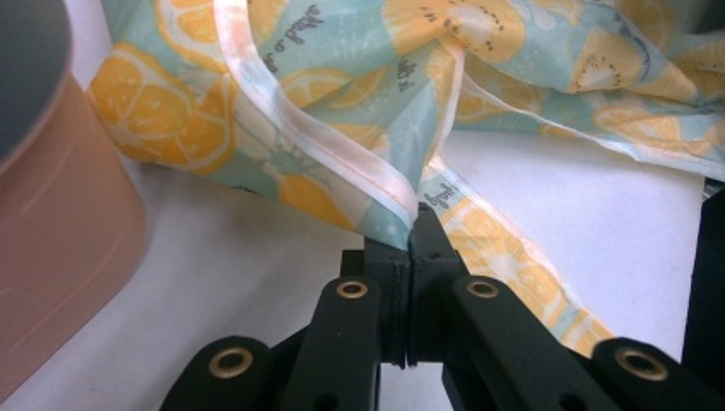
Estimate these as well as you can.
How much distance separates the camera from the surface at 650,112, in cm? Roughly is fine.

I'd say 18 cm.

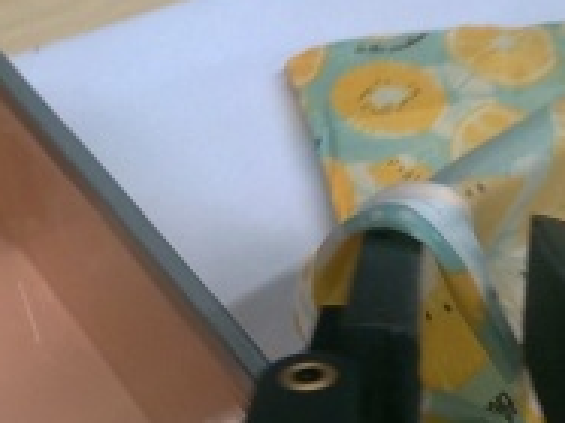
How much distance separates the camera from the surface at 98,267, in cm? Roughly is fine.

I'd say 18 cm.

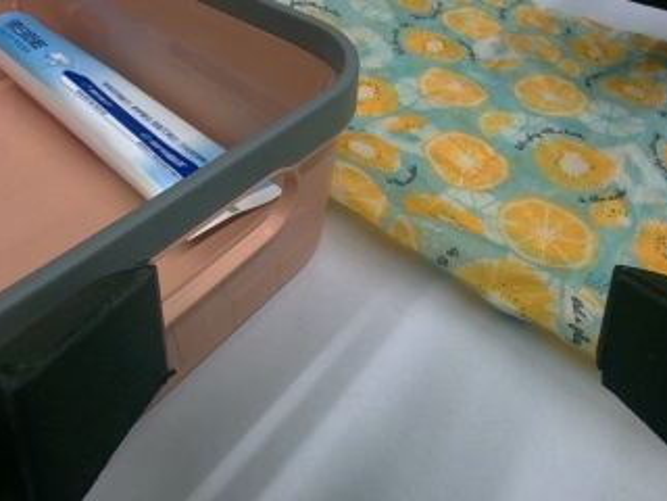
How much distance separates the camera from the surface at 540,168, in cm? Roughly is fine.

I'd say 26 cm.

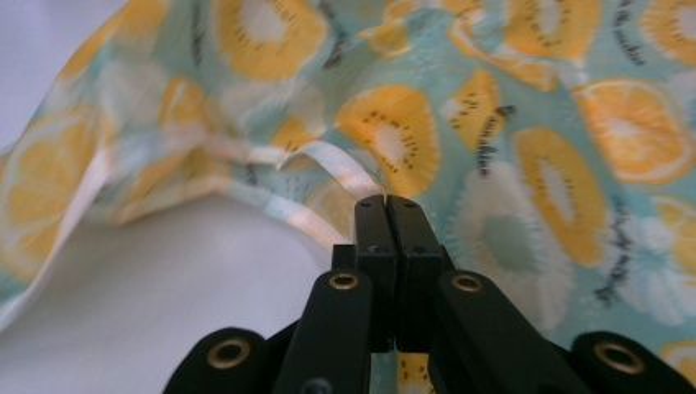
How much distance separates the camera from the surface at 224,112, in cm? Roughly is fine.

I'd say 14 cm.

